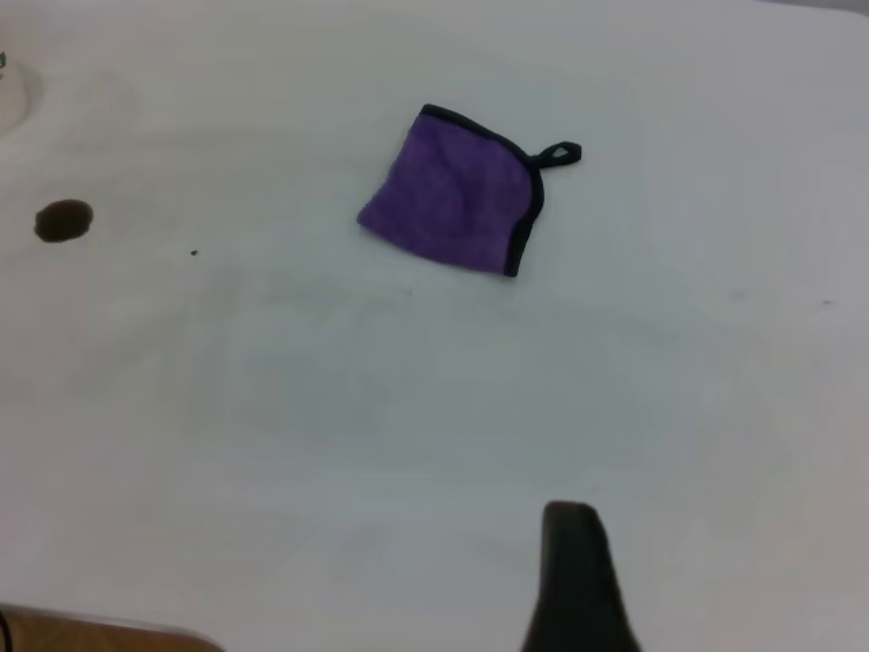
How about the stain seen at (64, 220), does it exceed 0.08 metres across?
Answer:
no
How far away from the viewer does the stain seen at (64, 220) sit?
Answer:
0.591 metres
